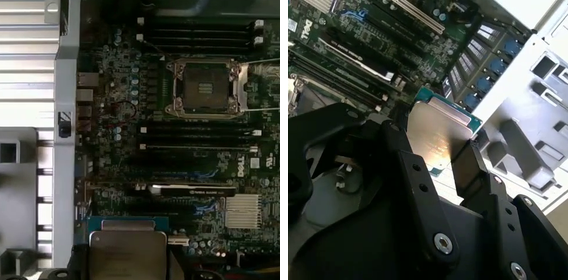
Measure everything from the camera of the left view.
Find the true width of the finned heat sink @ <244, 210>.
Probably around 4.6cm.

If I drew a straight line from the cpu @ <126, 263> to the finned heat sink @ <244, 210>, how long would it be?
About 26.6cm apart.

